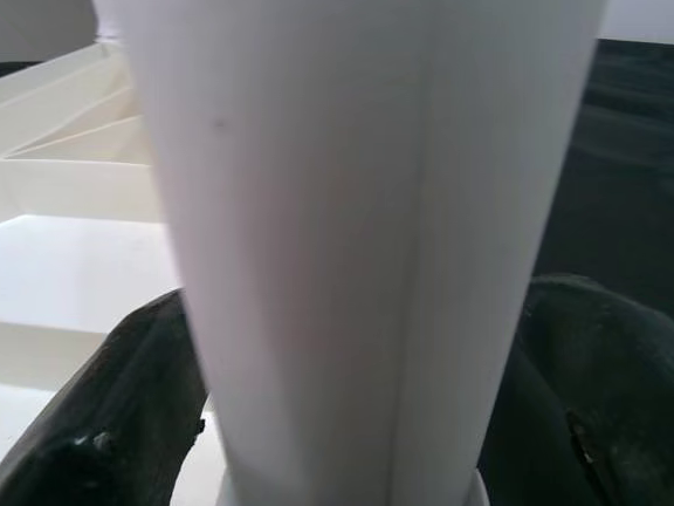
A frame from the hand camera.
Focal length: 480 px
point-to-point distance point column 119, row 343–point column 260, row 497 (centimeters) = 3
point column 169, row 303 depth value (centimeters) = 7
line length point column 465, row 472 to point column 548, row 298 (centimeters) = 3
